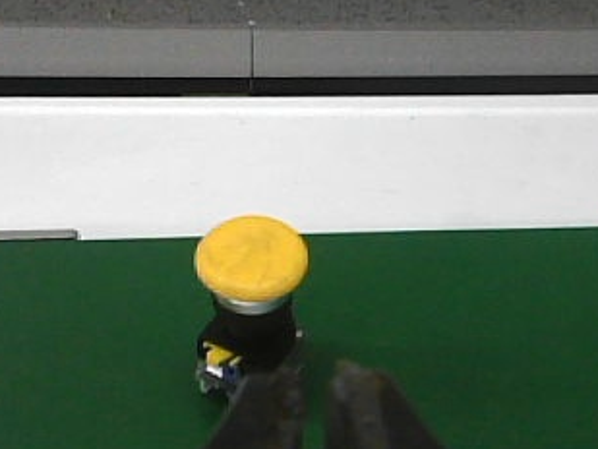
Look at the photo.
What's the 3D distance the spot at x=515, y=258 to the spot at x=211, y=359? In mm, please. No need to be exact.
150

How much distance separates the camera from the spot at x=515, y=258? In mm, please. No need to be exact.
421

In terms of distance to the camera, which is greater: the spot at x=540, y=2 or the spot at x=211, y=359?
spot at x=540, y=2

How far away from the viewer does the spot at x=531, y=142 sit? In mm, please. No need to be exact.
583

checking depth order, the spot at x=368, y=93 or the spot at x=219, y=432 nearer the camera?
spot at x=219, y=432

